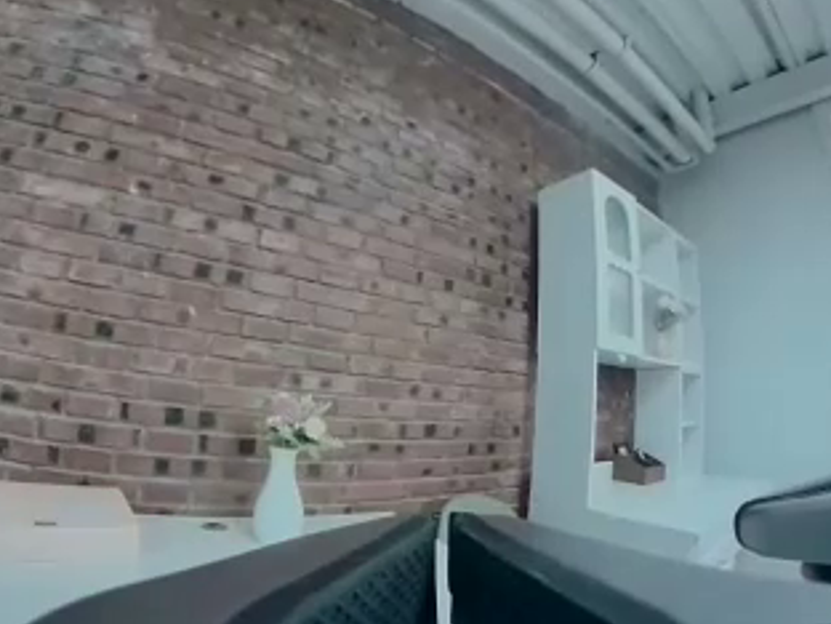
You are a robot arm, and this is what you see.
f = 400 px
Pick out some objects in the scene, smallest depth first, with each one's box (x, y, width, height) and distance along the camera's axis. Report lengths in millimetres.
- white flower vase: [253, 448, 51, 96], 764 mm
- white shelf cabinet: [530, 171, 224, 392], 1418 mm

